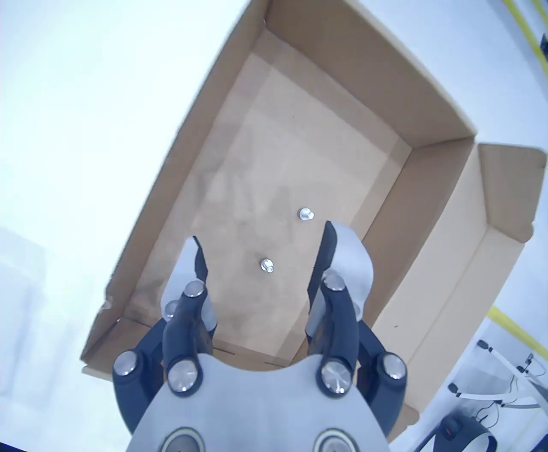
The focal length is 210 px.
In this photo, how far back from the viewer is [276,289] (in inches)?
9.24

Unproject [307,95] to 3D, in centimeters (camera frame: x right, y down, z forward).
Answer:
(3.8, -12.3, 19.8)

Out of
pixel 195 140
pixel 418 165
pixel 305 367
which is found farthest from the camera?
pixel 418 165

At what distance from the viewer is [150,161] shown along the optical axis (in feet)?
0.61

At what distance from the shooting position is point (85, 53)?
159 millimetres

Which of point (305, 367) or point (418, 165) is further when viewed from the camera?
point (418, 165)

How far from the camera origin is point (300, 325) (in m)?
0.25

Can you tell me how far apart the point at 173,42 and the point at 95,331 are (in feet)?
0.78

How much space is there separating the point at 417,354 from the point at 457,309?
0.288 ft

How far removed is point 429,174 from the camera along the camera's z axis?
0.663ft

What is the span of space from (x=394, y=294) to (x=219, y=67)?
234 millimetres

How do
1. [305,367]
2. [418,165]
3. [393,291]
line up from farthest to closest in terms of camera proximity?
[418,165]
[393,291]
[305,367]

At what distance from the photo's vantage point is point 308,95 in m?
0.20

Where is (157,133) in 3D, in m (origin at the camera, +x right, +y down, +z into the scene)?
(-0.098, -0.078, 0.182)

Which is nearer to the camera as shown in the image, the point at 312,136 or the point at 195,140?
the point at 195,140

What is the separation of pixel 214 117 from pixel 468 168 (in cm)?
23.6

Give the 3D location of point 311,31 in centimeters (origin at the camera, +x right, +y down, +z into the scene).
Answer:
(3.5, -15.4, 15.8)

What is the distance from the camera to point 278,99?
0.19 metres

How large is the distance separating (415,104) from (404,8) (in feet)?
0.56

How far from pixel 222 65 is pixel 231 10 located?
91 millimetres

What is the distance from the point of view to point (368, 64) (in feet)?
0.53

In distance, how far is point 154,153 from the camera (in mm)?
184

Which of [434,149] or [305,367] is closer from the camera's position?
[305,367]
